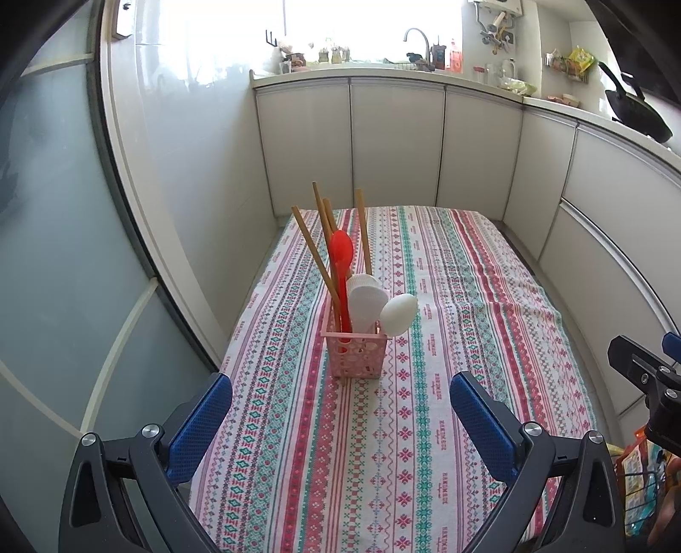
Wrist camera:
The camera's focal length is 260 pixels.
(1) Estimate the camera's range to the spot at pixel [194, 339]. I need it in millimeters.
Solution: 433 mm
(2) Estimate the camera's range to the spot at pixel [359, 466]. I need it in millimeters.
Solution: 263 mm
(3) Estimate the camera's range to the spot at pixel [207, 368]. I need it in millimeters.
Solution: 497 mm
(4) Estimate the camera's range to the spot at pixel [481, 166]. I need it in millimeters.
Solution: 1006 mm
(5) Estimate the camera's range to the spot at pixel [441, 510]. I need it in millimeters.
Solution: 213 mm
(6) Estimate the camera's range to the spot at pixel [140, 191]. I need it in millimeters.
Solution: 265 mm
